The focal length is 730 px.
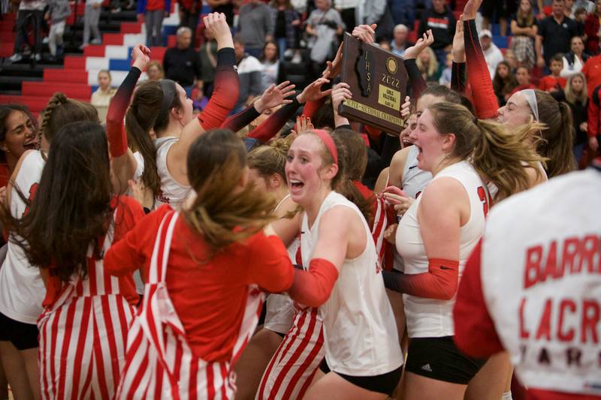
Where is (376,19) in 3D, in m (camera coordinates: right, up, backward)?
(1.22, 2.91, -11.77)

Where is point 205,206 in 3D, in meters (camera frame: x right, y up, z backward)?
(-0.32, -0.02, -2.42)

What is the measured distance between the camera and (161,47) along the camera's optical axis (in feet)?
43.9

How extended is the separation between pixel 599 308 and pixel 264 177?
2374mm

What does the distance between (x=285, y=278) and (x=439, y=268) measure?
0.78 meters

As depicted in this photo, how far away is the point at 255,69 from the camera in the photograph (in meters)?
11.0

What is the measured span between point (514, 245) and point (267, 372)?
6.37 ft

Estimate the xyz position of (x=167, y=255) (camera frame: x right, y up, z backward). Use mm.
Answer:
(-446, -187, -2449)

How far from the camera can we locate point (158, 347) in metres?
2.46

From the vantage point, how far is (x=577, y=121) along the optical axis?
9.06 meters

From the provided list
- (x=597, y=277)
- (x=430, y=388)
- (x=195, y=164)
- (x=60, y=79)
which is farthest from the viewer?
(x=60, y=79)

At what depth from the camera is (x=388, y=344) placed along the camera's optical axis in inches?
118

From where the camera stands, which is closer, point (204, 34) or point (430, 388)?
point (430, 388)

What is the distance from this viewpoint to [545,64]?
453 inches

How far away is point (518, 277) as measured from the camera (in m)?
1.72

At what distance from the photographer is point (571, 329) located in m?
1.67

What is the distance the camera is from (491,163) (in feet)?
10.7

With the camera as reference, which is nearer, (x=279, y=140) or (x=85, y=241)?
(x=85, y=241)

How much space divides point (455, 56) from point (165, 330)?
2.89m

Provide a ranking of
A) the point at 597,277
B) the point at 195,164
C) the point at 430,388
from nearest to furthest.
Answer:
the point at 597,277
the point at 195,164
the point at 430,388

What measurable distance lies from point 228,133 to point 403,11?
403 inches

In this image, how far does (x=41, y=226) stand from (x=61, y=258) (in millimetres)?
144
